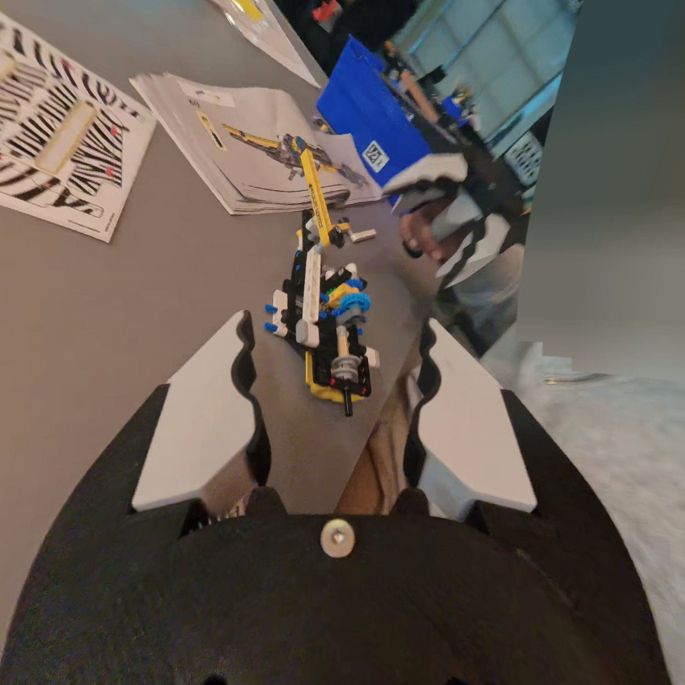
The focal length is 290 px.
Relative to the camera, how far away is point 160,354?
15.0cm

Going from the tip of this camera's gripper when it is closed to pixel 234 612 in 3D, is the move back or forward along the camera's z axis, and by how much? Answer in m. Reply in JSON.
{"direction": "back", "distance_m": 0.111}

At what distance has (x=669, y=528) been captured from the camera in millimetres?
175

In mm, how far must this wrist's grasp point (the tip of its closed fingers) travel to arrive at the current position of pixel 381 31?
2833

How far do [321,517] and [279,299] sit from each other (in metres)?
0.181

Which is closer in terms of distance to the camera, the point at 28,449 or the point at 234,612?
the point at 234,612

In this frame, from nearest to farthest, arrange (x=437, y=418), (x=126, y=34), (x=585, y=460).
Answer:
(x=437, y=418) < (x=585, y=460) < (x=126, y=34)

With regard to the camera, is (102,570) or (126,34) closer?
(102,570)

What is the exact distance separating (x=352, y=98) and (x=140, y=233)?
46.6cm

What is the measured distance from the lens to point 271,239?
25.4 cm

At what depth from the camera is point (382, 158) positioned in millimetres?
500

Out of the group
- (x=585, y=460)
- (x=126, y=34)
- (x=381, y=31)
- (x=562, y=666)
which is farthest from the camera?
(x=381, y=31)

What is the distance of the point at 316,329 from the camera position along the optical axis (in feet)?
0.593

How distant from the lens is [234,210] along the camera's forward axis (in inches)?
9.28

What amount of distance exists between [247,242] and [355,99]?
1.335 feet

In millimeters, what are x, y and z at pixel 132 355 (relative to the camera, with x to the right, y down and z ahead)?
(-103, 6, 141)

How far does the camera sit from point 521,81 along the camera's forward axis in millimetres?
4924

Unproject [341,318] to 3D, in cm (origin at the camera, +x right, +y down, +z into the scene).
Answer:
(0.0, -1.7, 20.2)

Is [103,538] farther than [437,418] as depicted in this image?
No

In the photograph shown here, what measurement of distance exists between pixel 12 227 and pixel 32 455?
104 millimetres

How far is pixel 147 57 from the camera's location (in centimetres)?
24.9

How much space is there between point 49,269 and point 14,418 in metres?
0.070

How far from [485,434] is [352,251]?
30.7 centimetres

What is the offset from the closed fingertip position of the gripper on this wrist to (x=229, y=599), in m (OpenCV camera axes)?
(-0.017, 0.053, -0.109)

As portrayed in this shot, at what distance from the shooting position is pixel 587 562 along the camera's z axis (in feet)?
0.166

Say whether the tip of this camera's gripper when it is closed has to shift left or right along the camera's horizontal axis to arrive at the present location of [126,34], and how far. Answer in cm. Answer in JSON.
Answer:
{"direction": "left", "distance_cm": 18.3}

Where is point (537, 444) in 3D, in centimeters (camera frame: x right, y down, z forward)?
(4.9, 2.5, 7.2)
